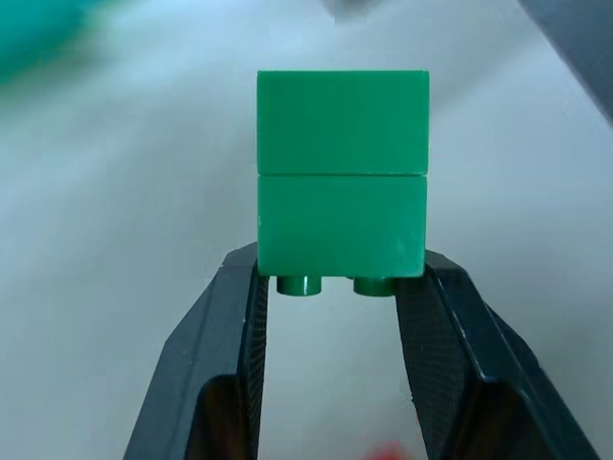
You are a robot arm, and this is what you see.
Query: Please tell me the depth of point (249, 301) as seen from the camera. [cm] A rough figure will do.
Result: 7
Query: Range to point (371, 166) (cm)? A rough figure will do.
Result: 8
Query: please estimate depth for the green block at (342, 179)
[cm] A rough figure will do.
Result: 8
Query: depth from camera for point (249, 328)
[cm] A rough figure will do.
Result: 7
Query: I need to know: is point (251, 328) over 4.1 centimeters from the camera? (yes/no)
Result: yes
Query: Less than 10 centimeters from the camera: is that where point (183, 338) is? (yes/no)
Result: yes
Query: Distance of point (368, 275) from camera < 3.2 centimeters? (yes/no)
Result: no
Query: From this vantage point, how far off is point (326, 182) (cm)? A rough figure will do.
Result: 8
